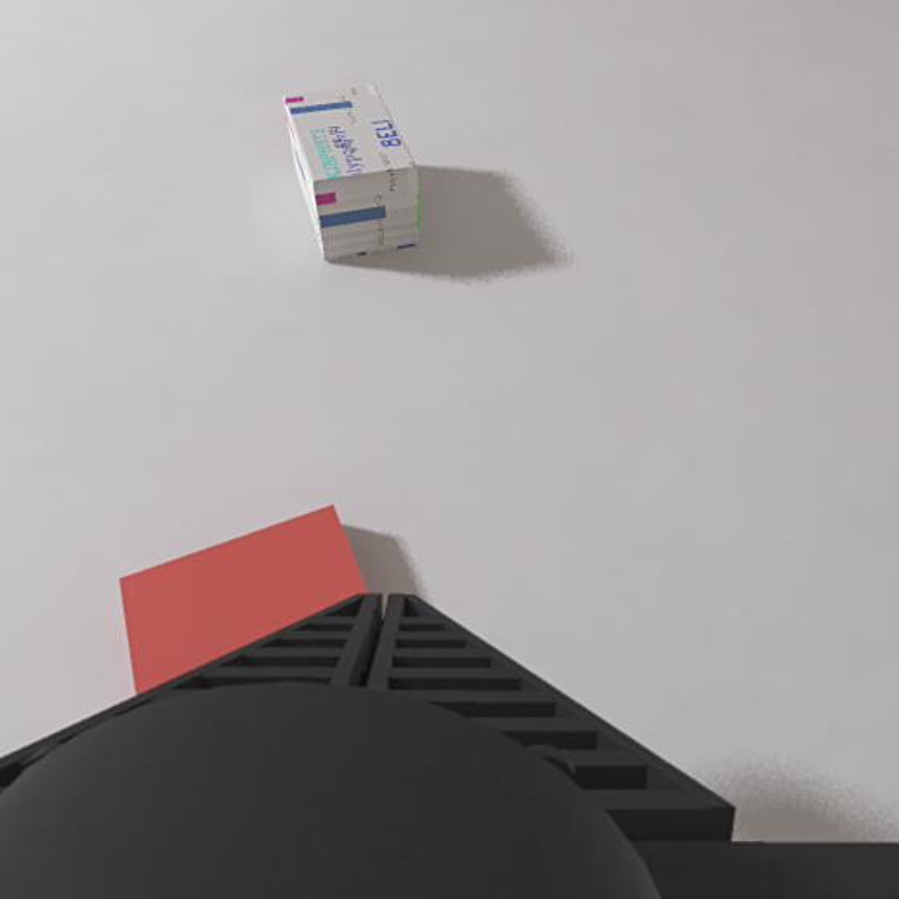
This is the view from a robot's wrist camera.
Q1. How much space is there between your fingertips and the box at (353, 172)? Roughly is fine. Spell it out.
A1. sixteen centimetres

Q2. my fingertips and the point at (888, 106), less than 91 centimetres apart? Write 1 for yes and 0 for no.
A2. 1

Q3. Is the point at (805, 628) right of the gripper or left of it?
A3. right

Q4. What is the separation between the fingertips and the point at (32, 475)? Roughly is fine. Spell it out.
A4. twelve centimetres

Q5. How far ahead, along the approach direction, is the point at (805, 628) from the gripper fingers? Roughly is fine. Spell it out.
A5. four centimetres

